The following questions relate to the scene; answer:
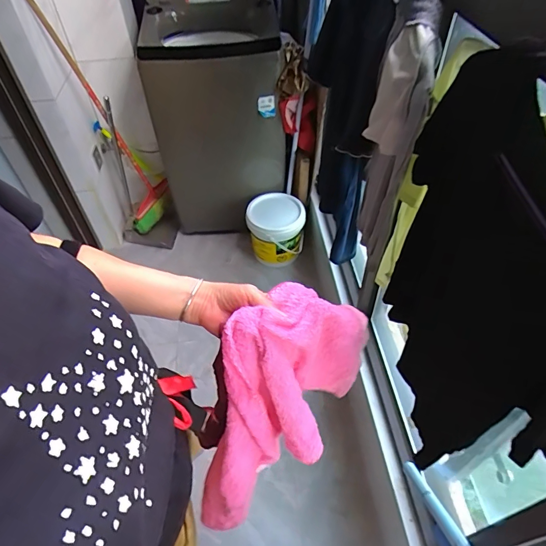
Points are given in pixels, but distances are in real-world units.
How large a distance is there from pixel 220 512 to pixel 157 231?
5.061 feet

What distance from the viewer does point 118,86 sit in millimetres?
1718

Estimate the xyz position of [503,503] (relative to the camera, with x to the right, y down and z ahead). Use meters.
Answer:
(0.476, 0.476, 0.825)

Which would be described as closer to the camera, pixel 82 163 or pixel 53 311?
pixel 53 311

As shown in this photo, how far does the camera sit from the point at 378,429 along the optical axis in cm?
113.8

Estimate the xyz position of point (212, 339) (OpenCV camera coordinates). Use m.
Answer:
(-0.251, 0.276, 1.645)

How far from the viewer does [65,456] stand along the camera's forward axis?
23.1 centimetres

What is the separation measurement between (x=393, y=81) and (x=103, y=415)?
1.982 ft

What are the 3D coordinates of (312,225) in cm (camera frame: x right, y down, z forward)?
(17.2, -20.6, 174.5)

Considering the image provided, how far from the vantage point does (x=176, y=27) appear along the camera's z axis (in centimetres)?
164.2

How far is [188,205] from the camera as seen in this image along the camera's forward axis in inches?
77.56

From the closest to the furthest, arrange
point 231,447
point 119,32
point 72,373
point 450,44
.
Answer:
1. point 72,373
2. point 231,447
3. point 450,44
4. point 119,32

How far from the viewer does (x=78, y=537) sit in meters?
0.222

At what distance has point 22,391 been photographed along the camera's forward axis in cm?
20.8

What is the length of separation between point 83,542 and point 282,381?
0.928ft

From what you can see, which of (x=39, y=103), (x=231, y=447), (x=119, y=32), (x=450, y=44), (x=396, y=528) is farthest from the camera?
(x=119, y=32)

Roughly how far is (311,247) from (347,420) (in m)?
0.753

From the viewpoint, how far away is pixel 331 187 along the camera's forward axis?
1594 millimetres

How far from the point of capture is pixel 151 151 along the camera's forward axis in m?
1.878

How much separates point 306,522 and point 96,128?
1.751 metres

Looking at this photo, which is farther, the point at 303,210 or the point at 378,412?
the point at 303,210

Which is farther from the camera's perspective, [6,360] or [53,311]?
[53,311]

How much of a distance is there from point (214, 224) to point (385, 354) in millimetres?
1103
